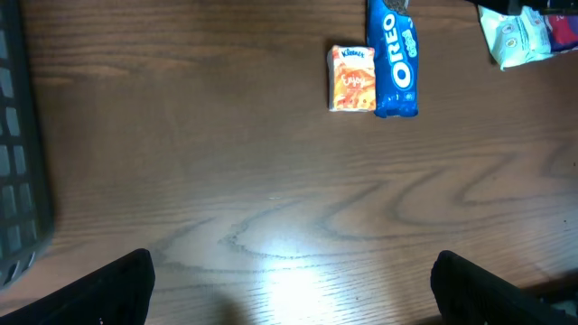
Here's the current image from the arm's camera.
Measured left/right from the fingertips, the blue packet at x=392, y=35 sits 11.8 centimeters to the right.
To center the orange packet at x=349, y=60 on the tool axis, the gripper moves 6.8 centimeters to the right and 3.1 centimeters up.
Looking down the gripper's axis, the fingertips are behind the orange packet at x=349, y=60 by 28.4 centimeters.
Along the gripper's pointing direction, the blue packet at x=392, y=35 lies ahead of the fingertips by 29.9 centimeters.
